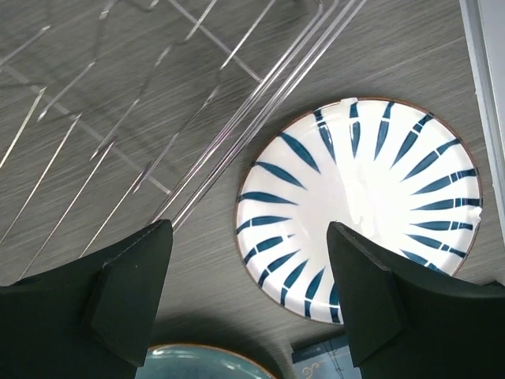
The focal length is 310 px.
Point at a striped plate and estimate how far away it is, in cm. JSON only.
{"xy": [375, 166], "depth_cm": 25.1}
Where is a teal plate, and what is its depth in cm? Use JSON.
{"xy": [177, 361], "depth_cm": 30.5}
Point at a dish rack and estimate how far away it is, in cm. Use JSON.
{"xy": [327, 19], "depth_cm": 22.7}
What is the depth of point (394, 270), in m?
0.085
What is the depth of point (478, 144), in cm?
25.3
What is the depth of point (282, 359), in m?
0.323
